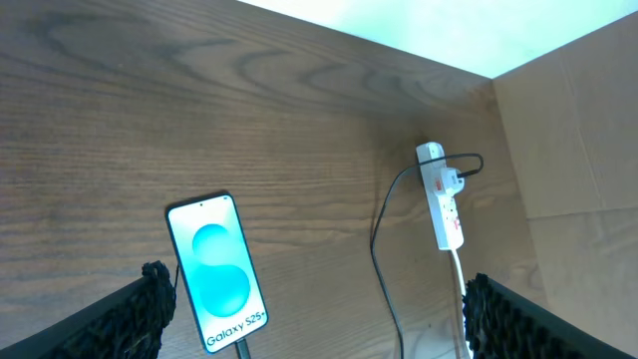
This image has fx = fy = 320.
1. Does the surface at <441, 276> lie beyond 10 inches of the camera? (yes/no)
yes
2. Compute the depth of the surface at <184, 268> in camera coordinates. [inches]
~13.1 inches
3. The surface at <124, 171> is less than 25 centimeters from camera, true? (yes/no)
no
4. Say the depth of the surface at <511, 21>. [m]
~0.644 meters
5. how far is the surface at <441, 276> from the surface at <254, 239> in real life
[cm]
~37.9 centimeters
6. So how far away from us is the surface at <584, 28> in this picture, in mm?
~727 millimeters
